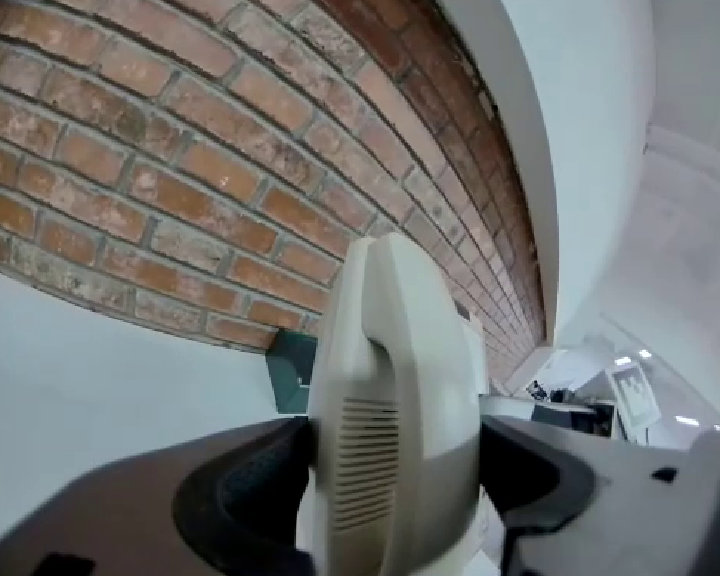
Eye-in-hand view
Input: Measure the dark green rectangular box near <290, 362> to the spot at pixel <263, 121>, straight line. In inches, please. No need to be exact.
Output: 14
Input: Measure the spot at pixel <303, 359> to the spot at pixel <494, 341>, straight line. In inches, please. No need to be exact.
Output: 45
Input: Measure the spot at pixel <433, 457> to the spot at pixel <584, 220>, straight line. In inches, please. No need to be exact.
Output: 38
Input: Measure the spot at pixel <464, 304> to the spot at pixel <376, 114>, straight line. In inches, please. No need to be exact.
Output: 25
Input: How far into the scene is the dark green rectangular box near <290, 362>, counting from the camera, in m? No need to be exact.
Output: 0.36
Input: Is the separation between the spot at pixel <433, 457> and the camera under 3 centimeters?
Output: nope
